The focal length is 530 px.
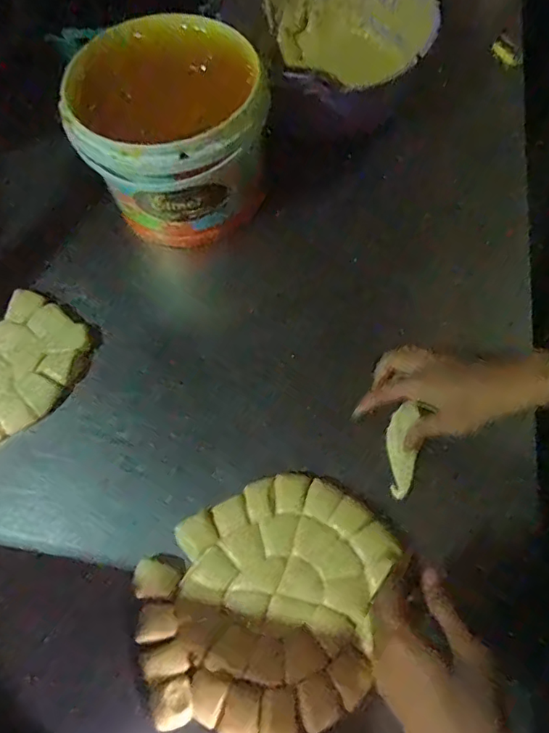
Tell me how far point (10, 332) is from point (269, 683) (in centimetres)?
47.3

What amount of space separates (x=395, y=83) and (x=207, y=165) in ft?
0.96

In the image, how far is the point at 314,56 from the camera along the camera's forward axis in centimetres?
85.1

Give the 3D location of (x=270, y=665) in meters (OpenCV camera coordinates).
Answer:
(-0.004, 0.260, 0.460)

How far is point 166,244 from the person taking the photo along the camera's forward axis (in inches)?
27.06

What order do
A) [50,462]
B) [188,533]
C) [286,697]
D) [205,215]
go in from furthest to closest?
[205,215] > [50,462] > [188,533] > [286,697]

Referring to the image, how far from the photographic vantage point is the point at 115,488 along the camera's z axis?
0.57m

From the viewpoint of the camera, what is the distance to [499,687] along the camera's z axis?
328mm

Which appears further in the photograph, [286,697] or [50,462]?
[50,462]

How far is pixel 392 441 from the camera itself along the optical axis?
1.808ft

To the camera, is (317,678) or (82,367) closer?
(317,678)

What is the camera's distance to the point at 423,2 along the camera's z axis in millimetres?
781

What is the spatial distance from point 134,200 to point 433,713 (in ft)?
1.89

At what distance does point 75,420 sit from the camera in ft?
1.95

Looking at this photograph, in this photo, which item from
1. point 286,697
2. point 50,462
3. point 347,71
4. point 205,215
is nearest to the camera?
point 286,697

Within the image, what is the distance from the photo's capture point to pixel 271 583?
1.593ft

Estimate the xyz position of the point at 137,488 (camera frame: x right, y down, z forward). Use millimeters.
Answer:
(-146, 129, 567)

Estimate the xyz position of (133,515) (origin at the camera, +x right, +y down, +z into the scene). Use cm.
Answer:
(-14.6, 15.5, 55.2)

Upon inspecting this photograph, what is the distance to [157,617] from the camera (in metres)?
0.48

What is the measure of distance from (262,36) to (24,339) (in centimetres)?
58.3

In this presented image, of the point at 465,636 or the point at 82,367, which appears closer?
the point at 465,636

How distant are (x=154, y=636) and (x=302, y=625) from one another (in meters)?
0.13

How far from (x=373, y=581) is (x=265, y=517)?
117 mm
